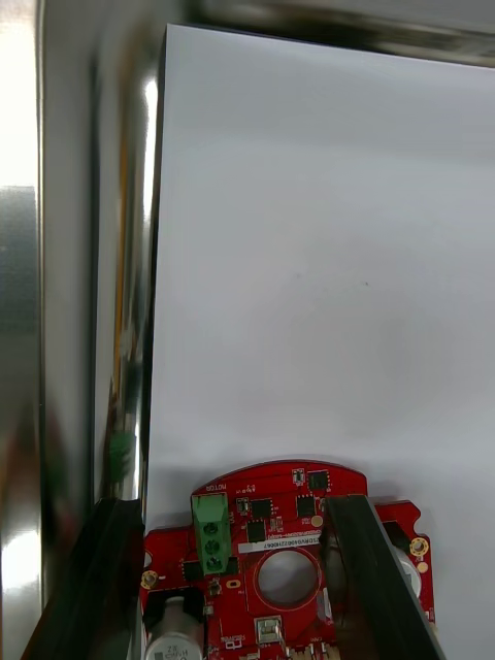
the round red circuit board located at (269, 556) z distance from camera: 124 mm
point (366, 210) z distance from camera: 111 mm
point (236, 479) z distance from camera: 122 mm
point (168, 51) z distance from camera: 99 mm
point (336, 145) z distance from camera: 107 mm
